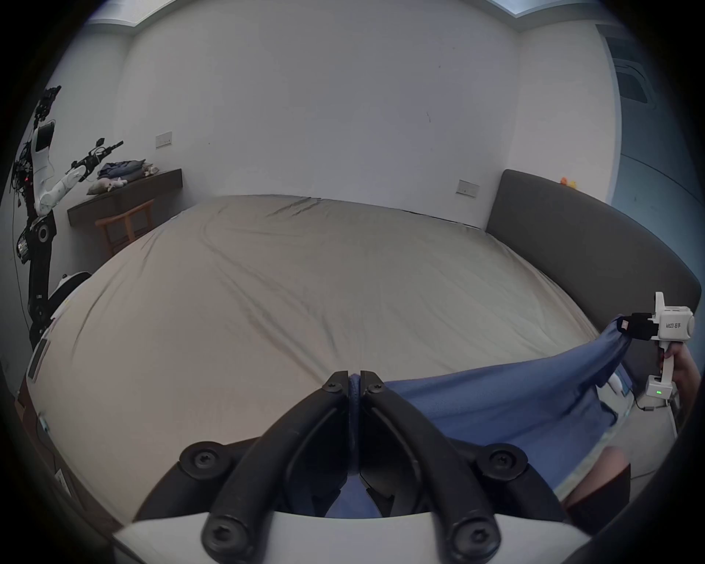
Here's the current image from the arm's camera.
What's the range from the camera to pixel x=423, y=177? Pixel x=423, y=177 is at a depth of 117cm.
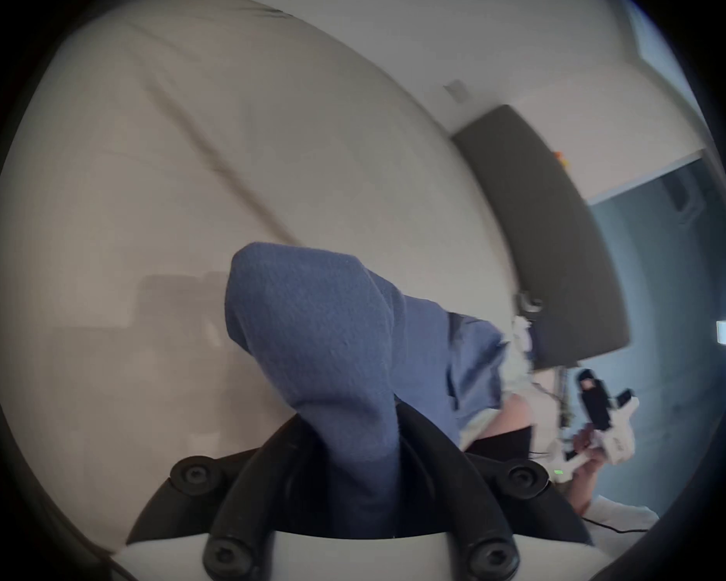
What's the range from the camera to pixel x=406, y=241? Pixel x=406, y=241 is at a depth of 29cm.
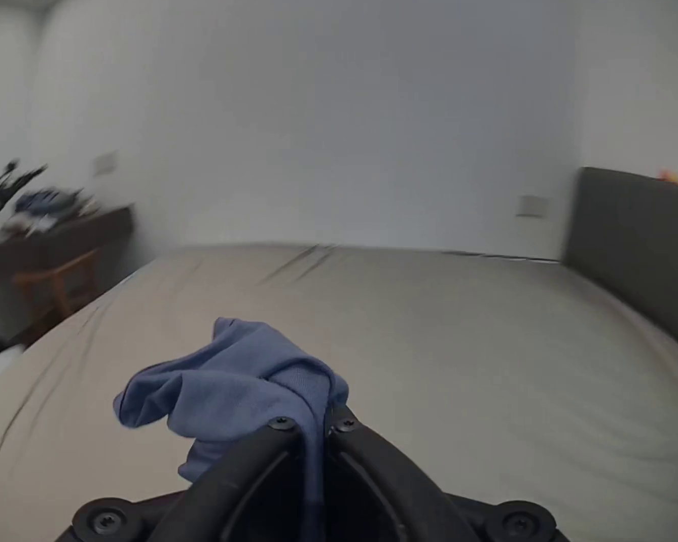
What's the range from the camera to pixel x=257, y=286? Pixel x=257, y=286 is at a depth of 92cm.
